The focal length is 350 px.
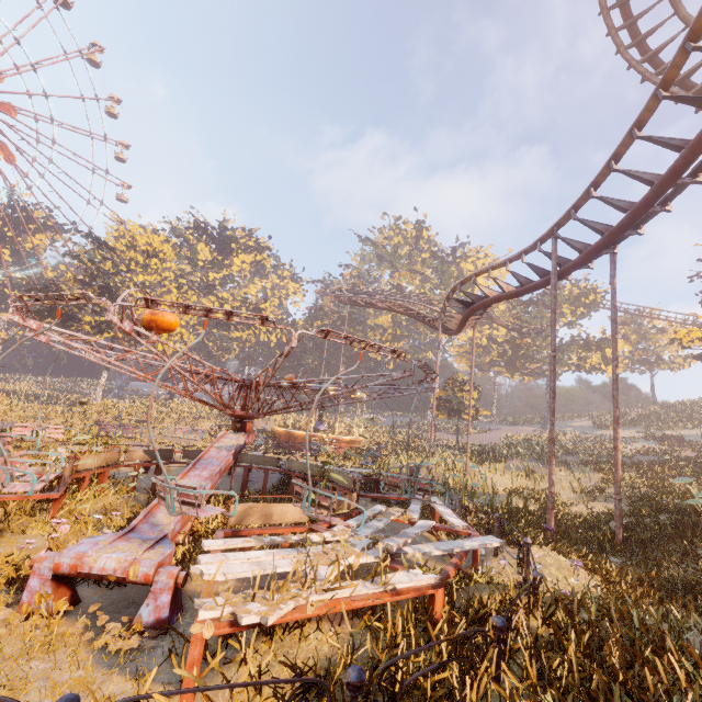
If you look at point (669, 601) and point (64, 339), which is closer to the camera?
point (64, 339)

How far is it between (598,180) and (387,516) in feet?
34.8

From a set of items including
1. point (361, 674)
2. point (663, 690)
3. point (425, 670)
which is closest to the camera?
point (361, 674)

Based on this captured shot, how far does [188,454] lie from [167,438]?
14100mm

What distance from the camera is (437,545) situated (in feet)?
20.3

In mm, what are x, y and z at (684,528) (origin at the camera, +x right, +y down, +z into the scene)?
(9003, 4775, 9461)

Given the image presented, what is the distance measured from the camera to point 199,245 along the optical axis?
5062 centimetres

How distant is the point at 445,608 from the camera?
470 cm

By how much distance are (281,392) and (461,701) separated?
23.6 ft

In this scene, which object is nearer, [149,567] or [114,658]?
[114,658]

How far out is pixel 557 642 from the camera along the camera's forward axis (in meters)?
4.24

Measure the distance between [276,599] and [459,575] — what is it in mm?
4471

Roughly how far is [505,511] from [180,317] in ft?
126

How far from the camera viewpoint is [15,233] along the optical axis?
53.4m

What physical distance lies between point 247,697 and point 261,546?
3.50m

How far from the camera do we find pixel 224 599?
362 cm

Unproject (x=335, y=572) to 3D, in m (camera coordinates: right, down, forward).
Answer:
(-0.21, 2.87, 4.56)

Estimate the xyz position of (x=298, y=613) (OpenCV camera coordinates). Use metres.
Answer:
(-0.55, 2.79, 3.73)

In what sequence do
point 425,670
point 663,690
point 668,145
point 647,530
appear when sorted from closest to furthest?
point 425,670, point 663,690, point 668,145, point 647,530

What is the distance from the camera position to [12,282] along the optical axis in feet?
175

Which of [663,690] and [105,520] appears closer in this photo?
[663,690]

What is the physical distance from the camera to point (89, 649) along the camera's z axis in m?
3.77

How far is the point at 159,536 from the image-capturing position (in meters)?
5.01
